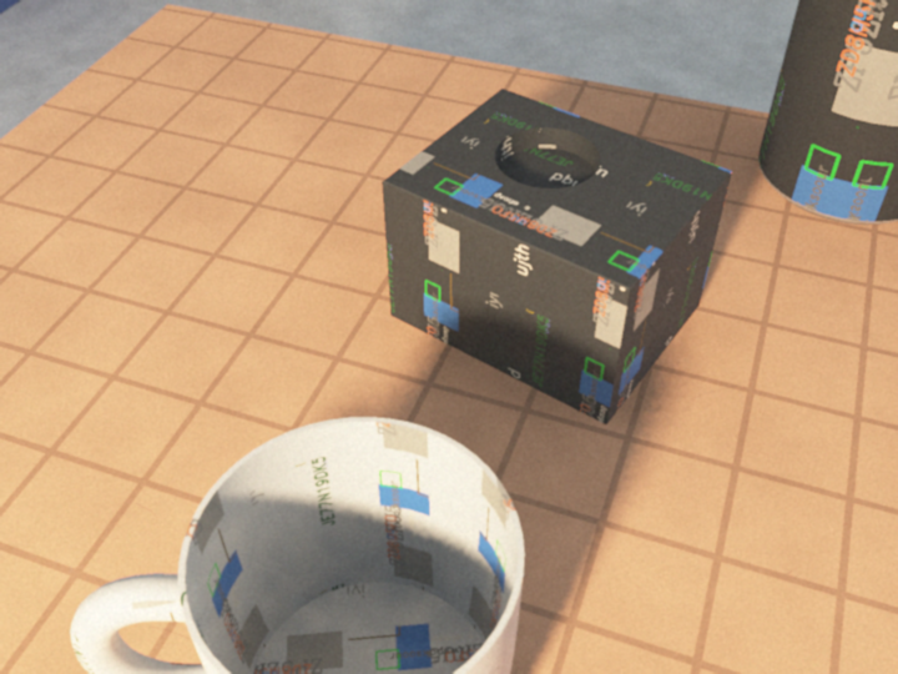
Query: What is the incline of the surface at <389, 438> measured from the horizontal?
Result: 90 deg
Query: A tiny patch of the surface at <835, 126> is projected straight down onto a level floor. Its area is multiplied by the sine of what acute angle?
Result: 0 deg
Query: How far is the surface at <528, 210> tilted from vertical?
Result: 90 deg
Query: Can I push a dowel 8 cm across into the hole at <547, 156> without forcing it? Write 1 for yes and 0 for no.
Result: 0
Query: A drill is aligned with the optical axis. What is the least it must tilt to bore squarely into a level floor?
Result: 45 deg
